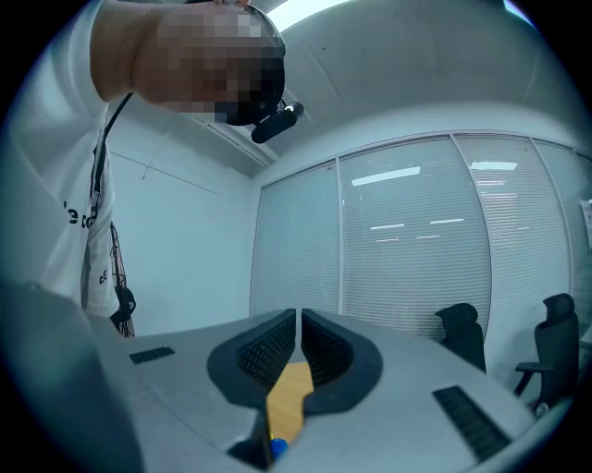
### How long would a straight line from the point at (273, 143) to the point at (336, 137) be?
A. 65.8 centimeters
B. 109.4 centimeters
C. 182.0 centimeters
B.

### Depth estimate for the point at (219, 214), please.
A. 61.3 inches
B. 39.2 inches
A.

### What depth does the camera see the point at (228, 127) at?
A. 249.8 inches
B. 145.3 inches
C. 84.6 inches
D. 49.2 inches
D.

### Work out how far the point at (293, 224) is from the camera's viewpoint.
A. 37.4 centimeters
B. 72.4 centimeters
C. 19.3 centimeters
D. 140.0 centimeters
D.

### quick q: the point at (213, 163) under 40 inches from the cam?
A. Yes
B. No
B.

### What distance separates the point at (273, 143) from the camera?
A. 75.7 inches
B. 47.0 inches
A.

